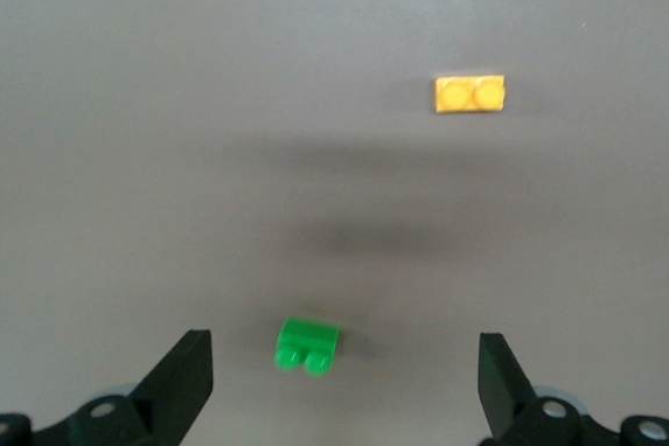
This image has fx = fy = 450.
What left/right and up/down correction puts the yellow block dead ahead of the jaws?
8.6 cm to the right, 10.9 cm up
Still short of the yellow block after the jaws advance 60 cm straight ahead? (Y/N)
N
